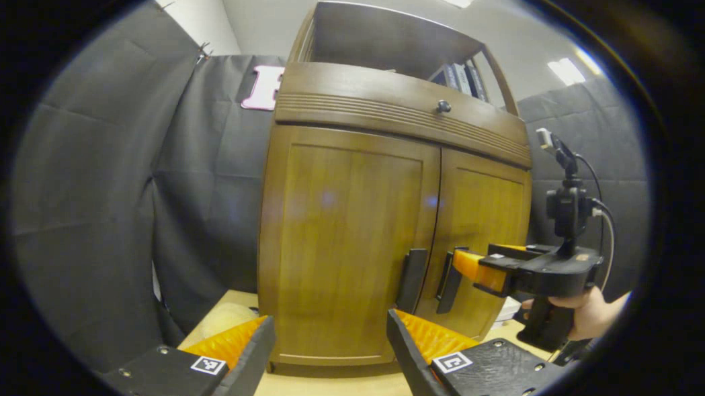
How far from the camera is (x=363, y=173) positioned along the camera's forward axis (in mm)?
341

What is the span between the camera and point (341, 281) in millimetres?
333

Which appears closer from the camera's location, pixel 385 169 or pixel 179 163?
pixel 385 169

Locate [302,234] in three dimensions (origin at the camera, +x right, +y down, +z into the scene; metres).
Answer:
(-0.077, 0.064, 0.321)

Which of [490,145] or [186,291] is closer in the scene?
[490,145]

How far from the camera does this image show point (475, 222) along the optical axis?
38.2 cm

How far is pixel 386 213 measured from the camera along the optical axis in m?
0.348

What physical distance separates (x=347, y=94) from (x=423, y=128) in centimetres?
15.0

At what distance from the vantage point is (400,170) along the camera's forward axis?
1.159 ft

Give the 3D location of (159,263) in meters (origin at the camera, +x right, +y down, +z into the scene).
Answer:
(-0.919, 0.346, 0.672)

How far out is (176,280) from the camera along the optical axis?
69.7 centimetres

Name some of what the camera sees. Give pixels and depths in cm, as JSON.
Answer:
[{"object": "double-door shoe cabinet", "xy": [362, 233], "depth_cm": 34.0}]

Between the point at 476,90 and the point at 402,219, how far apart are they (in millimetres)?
589

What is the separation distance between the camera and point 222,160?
77.3 centimetres

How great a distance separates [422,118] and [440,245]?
0.266 m

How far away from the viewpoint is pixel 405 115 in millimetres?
355

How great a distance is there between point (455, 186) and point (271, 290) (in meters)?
0.391

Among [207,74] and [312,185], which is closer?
[312,185]
